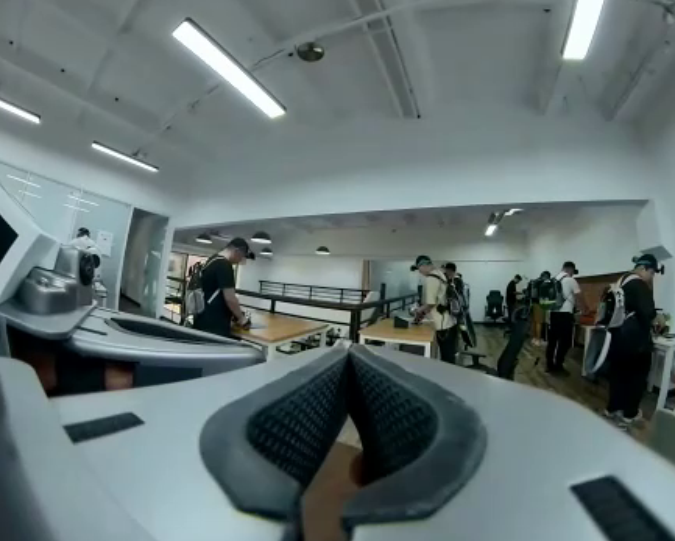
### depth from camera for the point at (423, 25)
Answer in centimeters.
Around 126.7 centimeters

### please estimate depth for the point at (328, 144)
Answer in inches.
Around 118.5 inches

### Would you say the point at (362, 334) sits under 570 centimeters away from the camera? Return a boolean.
True

